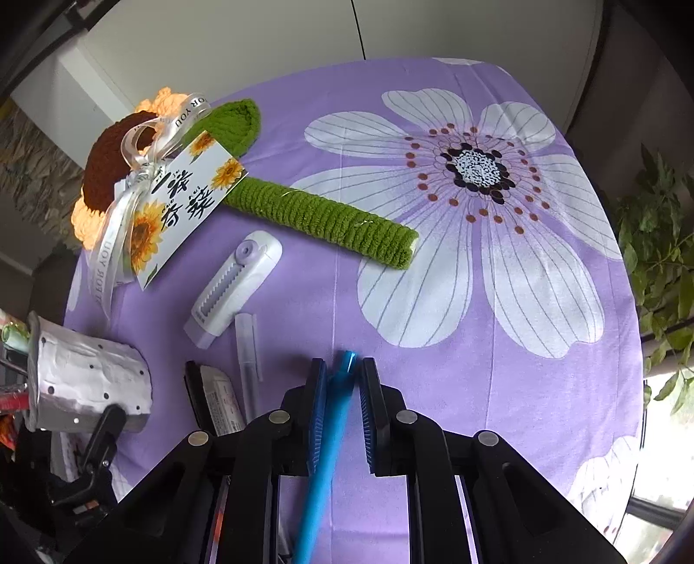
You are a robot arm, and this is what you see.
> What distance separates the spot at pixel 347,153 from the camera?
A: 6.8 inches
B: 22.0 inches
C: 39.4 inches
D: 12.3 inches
A
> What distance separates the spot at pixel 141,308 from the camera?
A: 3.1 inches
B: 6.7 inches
B
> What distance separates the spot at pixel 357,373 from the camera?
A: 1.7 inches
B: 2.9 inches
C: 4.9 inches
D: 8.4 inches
C
